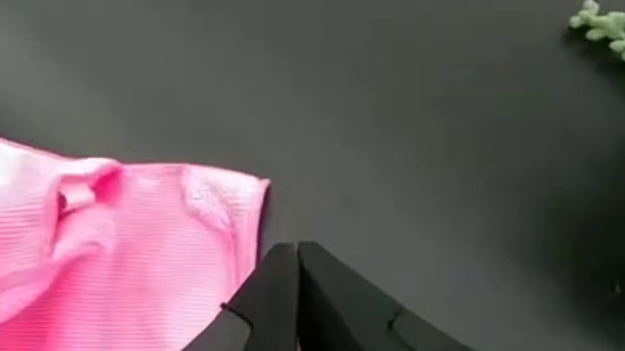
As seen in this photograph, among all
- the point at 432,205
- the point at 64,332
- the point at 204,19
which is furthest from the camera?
the point at 204,19

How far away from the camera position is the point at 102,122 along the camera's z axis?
28.2 cm

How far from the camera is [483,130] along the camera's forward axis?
0.268m

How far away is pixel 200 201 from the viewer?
0.249 m

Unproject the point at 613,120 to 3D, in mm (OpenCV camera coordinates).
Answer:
(142, -26, 266)

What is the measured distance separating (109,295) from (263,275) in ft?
0.566

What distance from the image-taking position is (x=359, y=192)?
0.260 metres

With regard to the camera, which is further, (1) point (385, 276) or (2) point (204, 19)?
(2) point (204, 19)

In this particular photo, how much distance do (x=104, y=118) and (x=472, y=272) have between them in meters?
0.209

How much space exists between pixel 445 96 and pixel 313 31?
82mm

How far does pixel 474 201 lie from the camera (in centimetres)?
25.5

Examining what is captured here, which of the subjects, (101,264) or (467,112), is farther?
(467,112)

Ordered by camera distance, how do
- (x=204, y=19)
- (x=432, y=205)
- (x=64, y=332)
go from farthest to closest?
(x=204, y=19) > (x=432, y=205) > (x=64, y=332)

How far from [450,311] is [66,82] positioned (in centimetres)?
24.5

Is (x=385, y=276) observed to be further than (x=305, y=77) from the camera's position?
No

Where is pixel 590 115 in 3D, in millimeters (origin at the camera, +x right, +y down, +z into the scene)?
(133, -29, 268)

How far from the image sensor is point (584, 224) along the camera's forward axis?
9.81 inches

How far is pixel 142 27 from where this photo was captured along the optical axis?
0.997 feet

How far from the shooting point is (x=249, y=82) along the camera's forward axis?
286 mm

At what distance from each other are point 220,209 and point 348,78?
100mm

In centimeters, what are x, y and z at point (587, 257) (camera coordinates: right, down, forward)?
(12.0, 3.6, 24.4)

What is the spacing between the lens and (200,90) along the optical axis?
0.938 feet

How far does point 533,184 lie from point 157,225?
0.594ft
